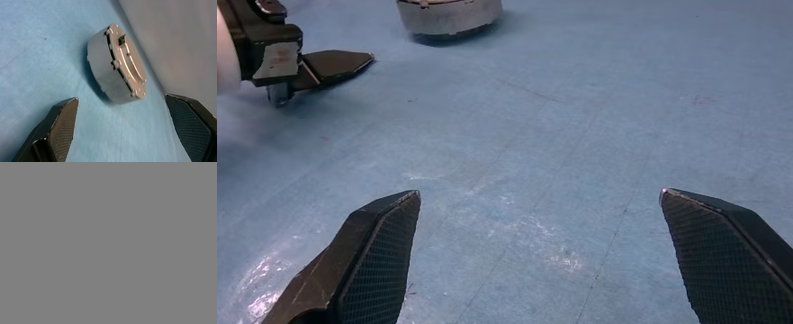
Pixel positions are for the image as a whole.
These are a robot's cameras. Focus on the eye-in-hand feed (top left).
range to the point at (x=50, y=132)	6 centimetres
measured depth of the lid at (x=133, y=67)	14 centimetres
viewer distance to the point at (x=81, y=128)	12 centimetres
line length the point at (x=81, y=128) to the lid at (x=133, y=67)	8 centimetres
